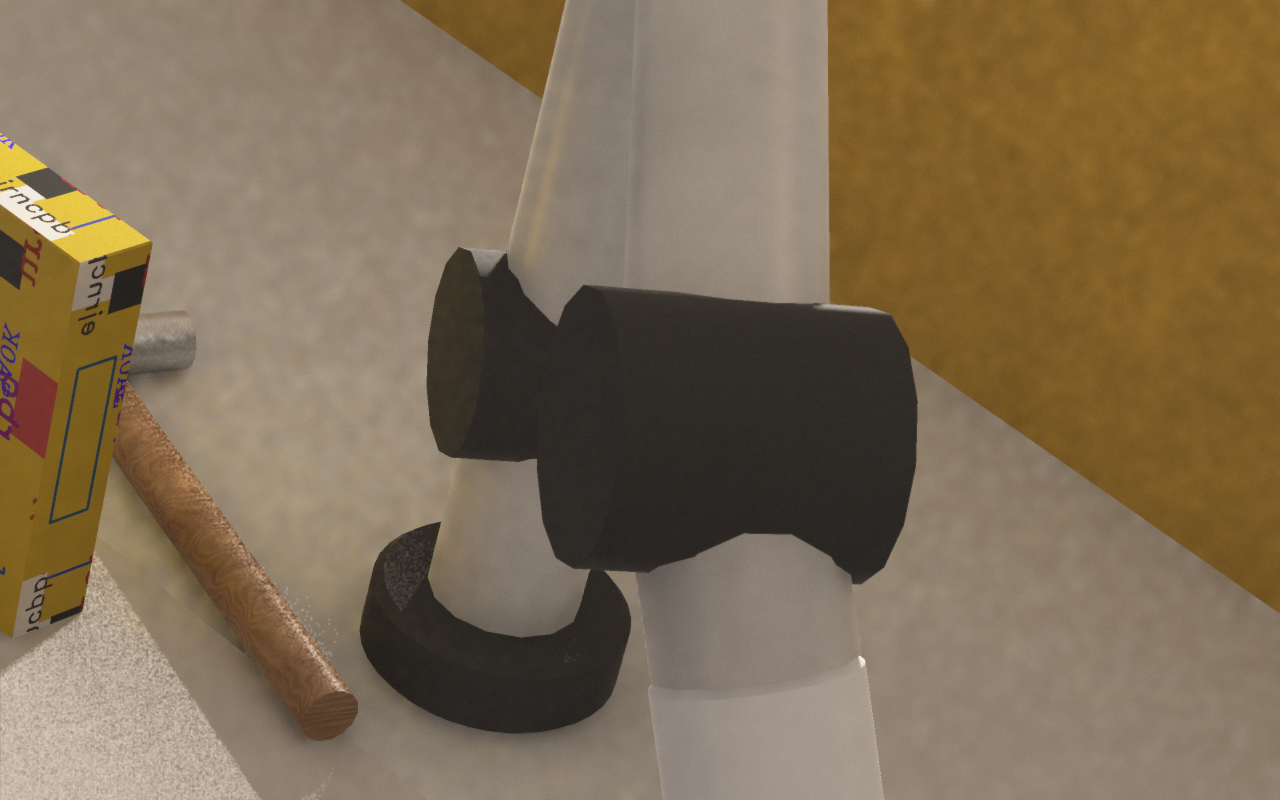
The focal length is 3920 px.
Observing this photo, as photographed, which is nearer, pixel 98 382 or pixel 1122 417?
pixel 98 382

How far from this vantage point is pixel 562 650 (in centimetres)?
159.7

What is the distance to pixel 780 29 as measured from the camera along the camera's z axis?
1.247 m

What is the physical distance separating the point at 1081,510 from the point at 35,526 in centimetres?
54.0

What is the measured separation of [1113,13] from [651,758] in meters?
0.433

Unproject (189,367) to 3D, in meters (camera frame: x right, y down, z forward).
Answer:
(-0.204, -0.015, 1.778)

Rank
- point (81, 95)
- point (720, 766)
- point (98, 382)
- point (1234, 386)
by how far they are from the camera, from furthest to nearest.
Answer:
point (81, 95) → point (1234, 386) → point (98, 382) → point (720, 766)

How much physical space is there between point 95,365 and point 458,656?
0.622 feet

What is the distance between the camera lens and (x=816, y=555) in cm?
114.8

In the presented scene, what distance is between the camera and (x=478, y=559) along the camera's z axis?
1583 mm

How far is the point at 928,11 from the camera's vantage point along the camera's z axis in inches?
73.97

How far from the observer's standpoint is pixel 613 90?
147.2cm

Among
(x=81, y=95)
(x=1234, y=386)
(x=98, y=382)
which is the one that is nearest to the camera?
(x=98, y=382)

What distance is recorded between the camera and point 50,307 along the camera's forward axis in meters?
1.503

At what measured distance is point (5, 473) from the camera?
5.083 ft

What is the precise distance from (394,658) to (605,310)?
0.488 metres

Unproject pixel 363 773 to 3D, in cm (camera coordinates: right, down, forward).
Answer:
(-11.0, 14.8, 155.5)

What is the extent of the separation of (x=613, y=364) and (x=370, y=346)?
71.5cm

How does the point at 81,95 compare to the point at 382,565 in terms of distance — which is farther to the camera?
the point at 81,95

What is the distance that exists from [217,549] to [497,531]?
0.415 ft

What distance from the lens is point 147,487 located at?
165.9 cm

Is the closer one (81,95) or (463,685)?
(463,685)

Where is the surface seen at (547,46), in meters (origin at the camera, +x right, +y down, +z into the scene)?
(-0.049, -0.186, 2.068)
